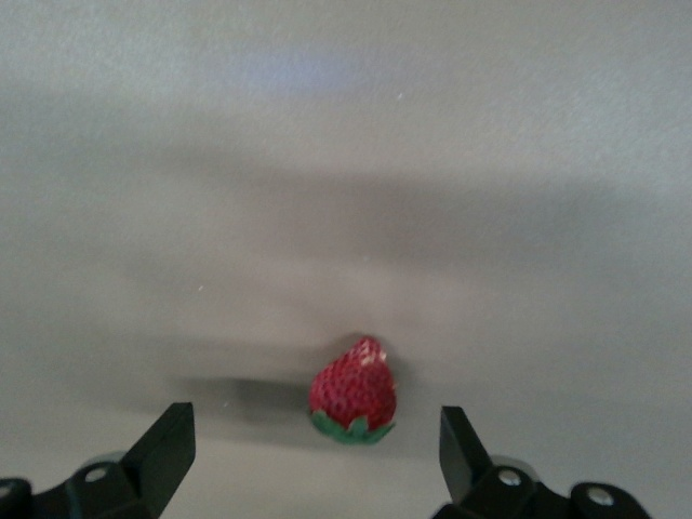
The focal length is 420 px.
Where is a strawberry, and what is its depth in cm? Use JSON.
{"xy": [351, 391], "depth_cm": 14.5}
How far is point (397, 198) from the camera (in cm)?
14.4
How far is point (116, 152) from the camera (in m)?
0.139
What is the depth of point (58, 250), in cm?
14.9
